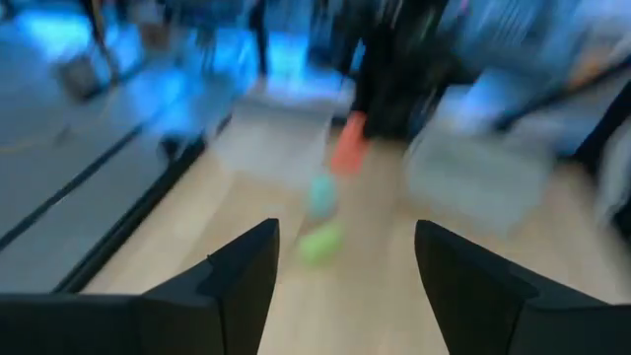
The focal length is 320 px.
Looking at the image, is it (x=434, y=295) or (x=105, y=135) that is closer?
(x=434, y=295)

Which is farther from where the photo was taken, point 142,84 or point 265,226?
point 142,84

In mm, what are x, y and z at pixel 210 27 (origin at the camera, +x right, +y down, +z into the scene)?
(-963, -1367, 2821)

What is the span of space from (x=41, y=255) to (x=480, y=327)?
1986mm

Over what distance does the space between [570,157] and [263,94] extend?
674 mm

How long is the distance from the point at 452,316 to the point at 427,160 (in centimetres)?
57.4

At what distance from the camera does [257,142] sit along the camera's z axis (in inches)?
26.23

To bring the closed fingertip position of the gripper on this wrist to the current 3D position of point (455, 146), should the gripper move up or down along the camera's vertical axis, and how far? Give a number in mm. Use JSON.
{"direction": "up", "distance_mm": 82}

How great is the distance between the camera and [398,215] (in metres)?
0.527

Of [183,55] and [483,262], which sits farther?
[183,55]

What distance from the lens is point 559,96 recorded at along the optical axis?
543mm

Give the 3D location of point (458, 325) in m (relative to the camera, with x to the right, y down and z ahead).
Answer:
(0.035, 0.036, 0.079)

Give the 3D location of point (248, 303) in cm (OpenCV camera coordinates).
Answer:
(-1.6, 2.9, 7.5)

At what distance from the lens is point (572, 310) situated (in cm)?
4.7

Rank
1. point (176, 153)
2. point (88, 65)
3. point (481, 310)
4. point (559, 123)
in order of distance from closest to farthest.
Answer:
point (481, 310)
point (176, 153)
point (559, 123)
point (88, 65)

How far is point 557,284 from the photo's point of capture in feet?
0.208

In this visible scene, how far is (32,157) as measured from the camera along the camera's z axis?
200.8 cm

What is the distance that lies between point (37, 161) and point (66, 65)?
88.6 cm

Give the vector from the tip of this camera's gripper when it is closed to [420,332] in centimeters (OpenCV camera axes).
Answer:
(11.3, 16.5, 27.4)

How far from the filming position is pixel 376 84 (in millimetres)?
360

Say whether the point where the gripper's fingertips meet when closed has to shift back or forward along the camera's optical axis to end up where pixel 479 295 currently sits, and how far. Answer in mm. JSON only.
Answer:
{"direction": "back", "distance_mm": 40}

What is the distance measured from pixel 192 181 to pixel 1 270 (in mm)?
1533

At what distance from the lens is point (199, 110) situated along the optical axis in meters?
2.473

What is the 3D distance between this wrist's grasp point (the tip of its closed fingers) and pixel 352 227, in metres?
0.403

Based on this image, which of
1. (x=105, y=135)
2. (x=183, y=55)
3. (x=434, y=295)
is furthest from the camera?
(x=183, y=55)

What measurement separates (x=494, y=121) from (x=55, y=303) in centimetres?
73.6

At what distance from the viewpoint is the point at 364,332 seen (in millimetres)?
383
